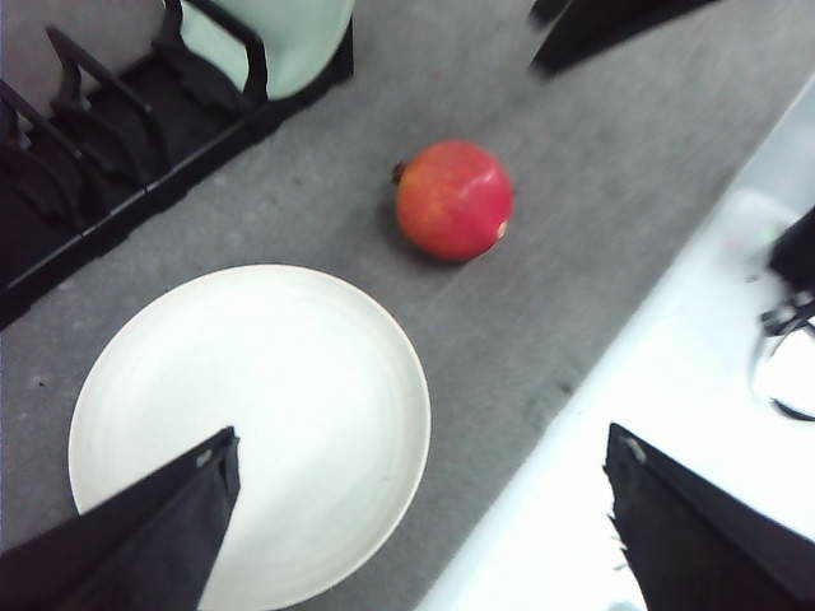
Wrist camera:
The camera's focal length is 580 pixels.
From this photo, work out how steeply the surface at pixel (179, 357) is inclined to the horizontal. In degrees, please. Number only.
19

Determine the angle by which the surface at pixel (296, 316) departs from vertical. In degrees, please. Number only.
68

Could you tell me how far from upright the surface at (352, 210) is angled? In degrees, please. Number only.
90

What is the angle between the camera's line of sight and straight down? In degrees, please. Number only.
26

